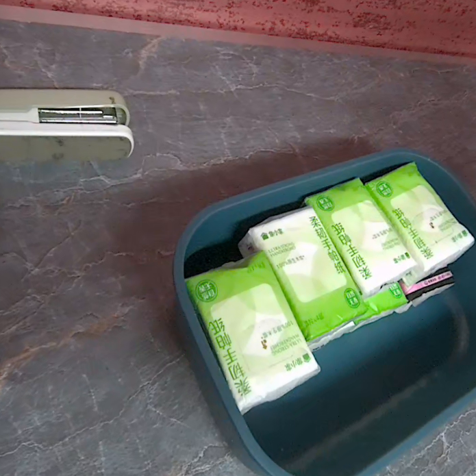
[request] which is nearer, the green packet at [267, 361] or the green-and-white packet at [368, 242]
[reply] The green packet
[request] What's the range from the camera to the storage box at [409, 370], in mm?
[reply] ~344 mm
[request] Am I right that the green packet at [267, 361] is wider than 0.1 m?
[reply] No
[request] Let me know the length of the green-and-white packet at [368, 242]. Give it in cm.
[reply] ~7.3 cm
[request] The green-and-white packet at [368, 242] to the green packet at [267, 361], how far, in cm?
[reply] ~11.1 cm
